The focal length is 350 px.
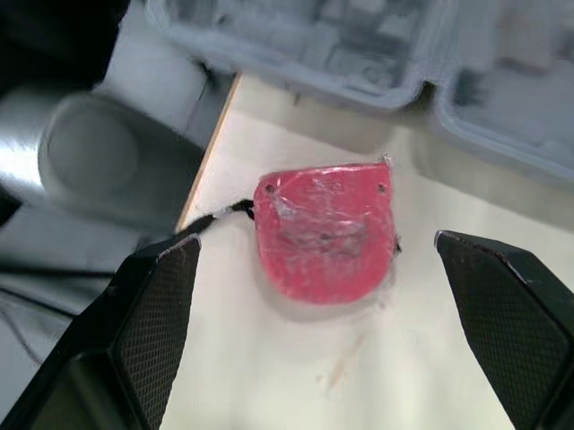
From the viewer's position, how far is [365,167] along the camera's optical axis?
0.470ft

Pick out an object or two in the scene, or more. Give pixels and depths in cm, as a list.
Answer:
- tape measure (325, 229): 14.1 cm

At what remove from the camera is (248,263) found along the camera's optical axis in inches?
6.03

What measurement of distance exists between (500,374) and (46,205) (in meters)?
0.256

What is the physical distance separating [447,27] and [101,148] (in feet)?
0.689

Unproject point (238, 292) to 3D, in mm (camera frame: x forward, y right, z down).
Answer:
(152, -23, 33)

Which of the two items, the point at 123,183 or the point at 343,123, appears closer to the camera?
the point at 343,123

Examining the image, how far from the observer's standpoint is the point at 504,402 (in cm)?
7.2

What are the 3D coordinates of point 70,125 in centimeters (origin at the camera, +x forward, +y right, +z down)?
(21.2, -13.6, -5.6)

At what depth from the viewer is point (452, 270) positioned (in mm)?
94

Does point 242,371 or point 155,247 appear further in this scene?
point 242,371

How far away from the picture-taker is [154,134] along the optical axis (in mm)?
262

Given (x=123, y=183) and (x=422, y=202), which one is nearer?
(x=422, y=202)

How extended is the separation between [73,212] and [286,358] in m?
0.174

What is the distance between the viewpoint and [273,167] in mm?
155

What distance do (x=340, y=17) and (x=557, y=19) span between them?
9.9 centimetres

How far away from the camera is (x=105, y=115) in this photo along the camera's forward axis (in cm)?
22.8

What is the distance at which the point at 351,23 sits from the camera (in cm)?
15.1
